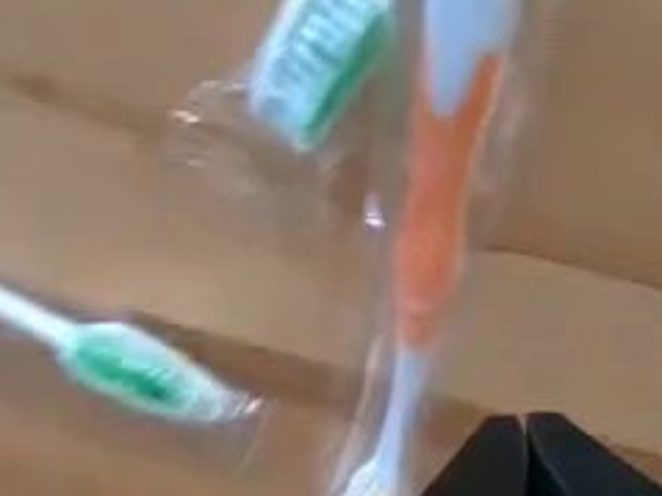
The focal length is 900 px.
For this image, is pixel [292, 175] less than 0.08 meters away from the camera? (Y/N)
N

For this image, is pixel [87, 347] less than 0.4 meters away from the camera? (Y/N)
Y

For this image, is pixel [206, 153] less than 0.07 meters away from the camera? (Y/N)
N

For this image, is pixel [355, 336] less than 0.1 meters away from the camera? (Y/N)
N

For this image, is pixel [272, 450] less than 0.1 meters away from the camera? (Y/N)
N

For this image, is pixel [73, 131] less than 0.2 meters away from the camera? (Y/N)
Y

